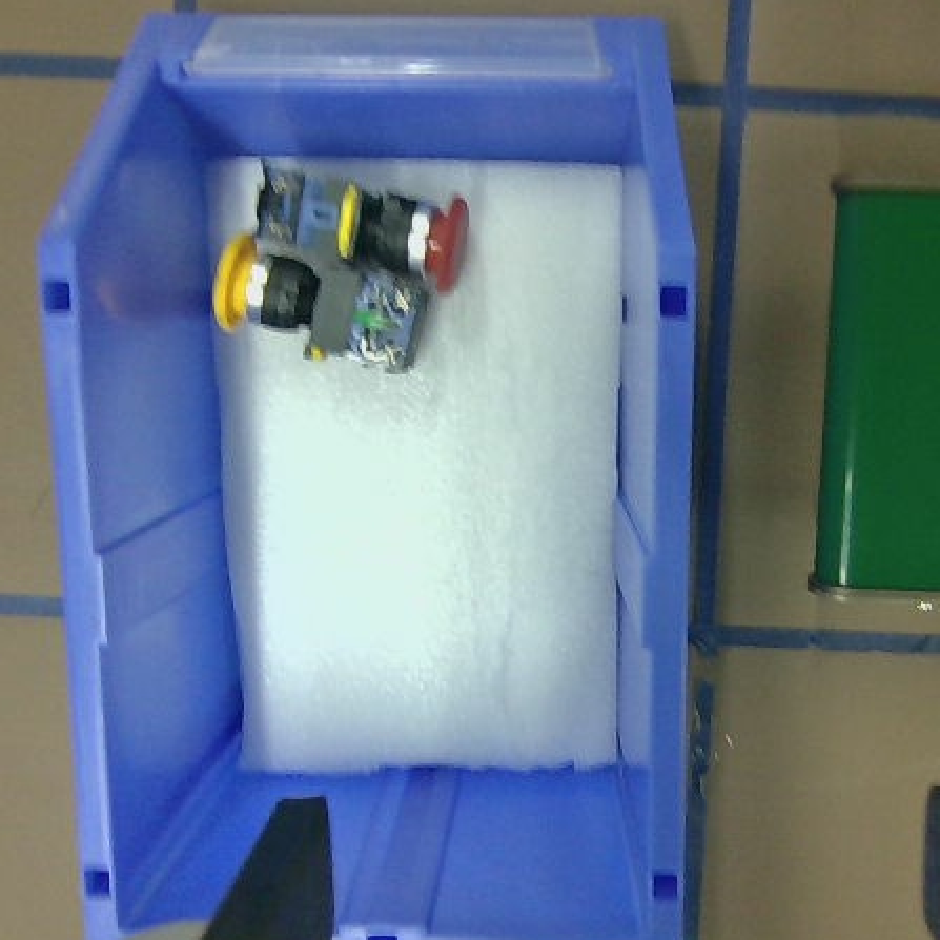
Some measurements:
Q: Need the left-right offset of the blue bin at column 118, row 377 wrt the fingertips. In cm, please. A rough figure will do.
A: 16 left
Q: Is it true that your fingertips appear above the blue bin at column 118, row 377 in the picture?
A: no
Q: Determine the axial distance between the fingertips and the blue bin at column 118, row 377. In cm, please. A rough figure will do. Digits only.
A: 17
